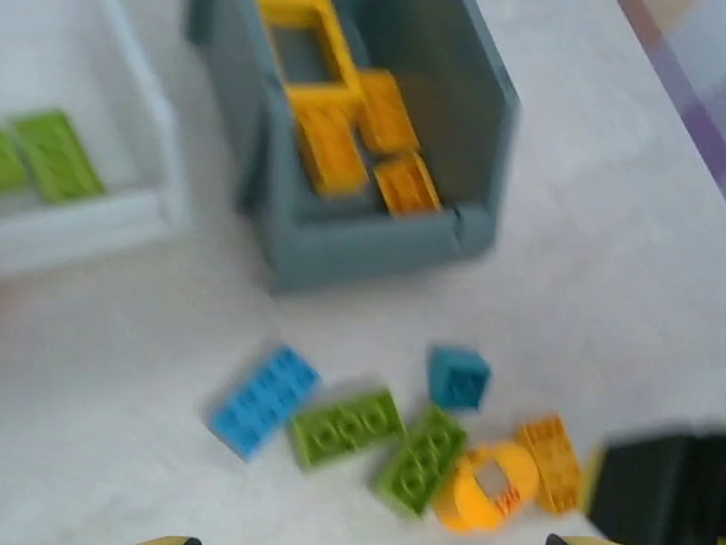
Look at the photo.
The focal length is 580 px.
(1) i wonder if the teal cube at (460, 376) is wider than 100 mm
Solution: No.
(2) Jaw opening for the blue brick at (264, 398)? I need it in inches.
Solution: 1.3 in.
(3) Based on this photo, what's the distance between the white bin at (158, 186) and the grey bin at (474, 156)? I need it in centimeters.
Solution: 19.3 cm.
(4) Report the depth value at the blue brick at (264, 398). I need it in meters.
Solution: 0.327 m.
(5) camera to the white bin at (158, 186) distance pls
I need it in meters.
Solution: 0.320 m.
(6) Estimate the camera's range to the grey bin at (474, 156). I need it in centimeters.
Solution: 36.8 cm.
